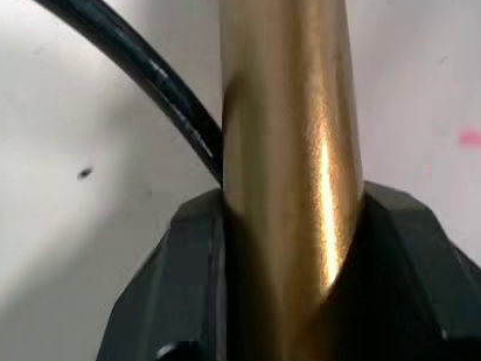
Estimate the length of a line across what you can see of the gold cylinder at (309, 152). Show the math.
Physical size ≈ 2.4 cm
Opposite edges: (225, 154), (358, 151)
Size in the image = √((358 − 225)² + (154 − 151)²) = 133 px
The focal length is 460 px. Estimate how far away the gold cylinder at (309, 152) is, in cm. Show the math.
Distance = focal length × physical size ÷ size in the image = 460 × 2.4 ÷ 133 = 8.3 cm
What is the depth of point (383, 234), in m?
0.070
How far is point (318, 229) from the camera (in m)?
0.073
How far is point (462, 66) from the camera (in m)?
0.131
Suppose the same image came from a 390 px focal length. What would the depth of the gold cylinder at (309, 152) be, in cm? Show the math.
Distance = focal length × physical size ÷ size in the image = 390 × 2.4 ÷ 133 = 7.0 cm
